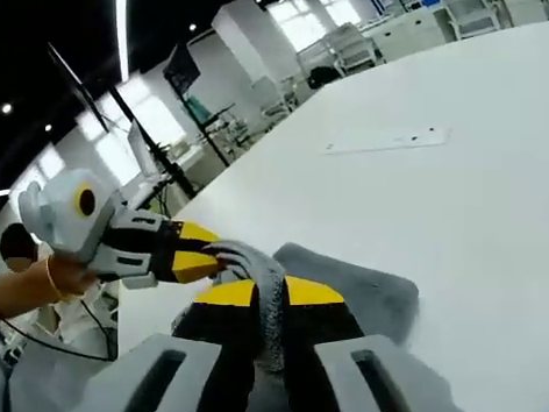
If you measured from the camera, how much farther would the tripod near 179,178 be than the flat inset plate near 390,141?
0.626 meters.
Out of point 105,163 and the table near 460,132, which is closer in?
The table near 460,132.
Which one is deeper in the image, the towel near 359,291 or point 263,14?
Point 263,14.
How far does point 311,161 lie from the point of view of this shot?
0.512 meters.
please estimate depth for point 135,172
4.284 meters.
Not the pixel distance, the real one: how far is the towel near 359,291 from the tripod near 179,178?
0.956 meters.
Report the depth value at point 166,78.
1.816 meters.
What is the distance between the camera and point 168,304?
0.388 meters.
